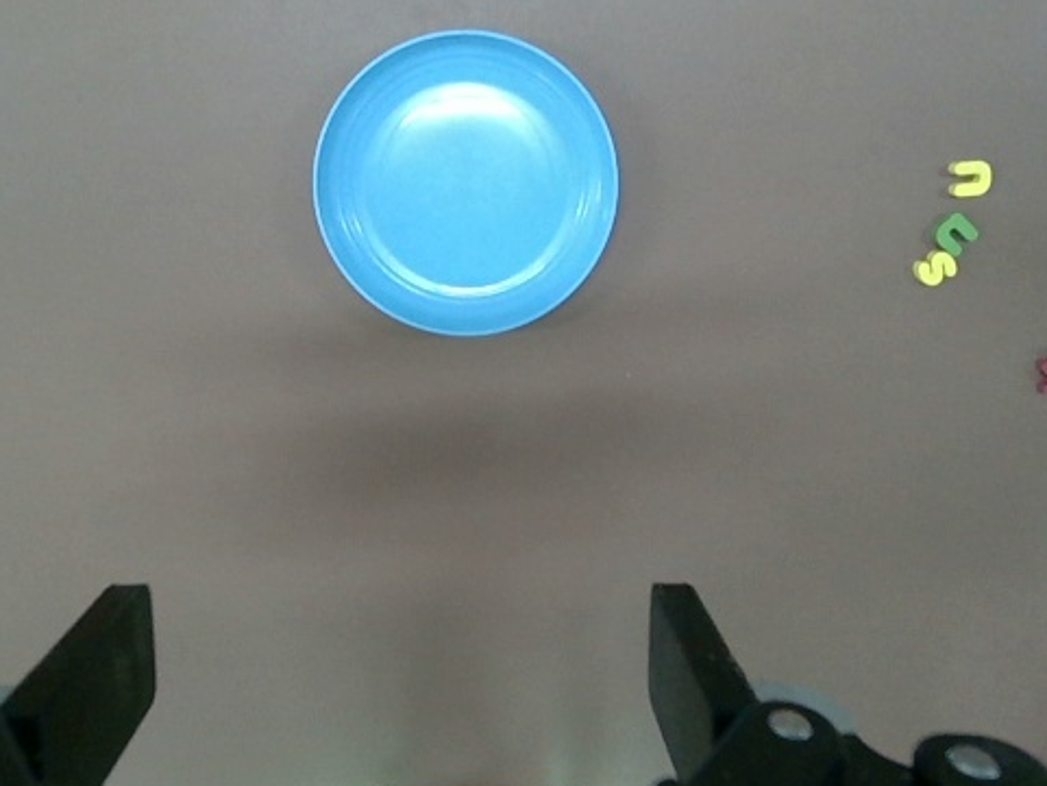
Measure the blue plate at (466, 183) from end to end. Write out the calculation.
True size ~ 19.9 cm
Edges: (312, 183), (619, 183)
Size in pixels = 619 - 312 = 307 px
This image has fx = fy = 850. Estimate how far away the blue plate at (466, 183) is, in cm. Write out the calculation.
Distance from the camera = focal length * true size / size in pixels = 850 * 19.9 / 307 = 55.1 cm
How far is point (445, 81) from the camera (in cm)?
55.2
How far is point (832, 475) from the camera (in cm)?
60.3
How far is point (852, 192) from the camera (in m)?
0.564
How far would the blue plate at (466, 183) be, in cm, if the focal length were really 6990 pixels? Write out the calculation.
Distance from the camera = focal length * true size / size in pixels = 6990 * 19.9 / 307 = 453.1 cm
